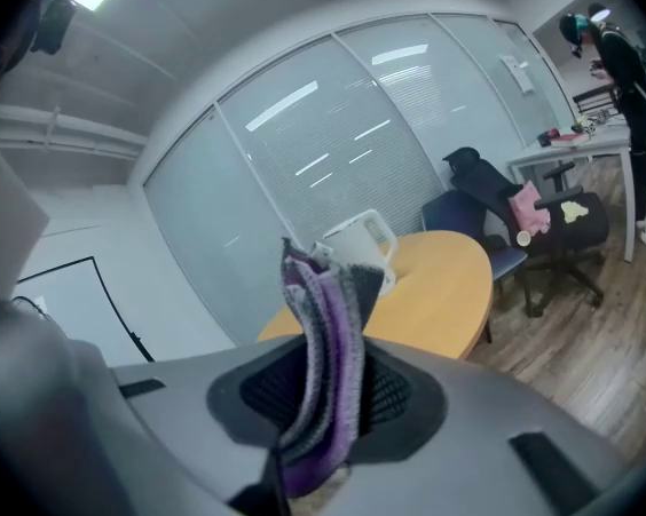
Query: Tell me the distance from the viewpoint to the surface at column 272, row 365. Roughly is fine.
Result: Around 72 millimeters.
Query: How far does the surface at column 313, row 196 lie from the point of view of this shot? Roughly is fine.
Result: Around 1109 millimeters.
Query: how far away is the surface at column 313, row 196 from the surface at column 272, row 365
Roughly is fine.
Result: Around 1136 millimeters.
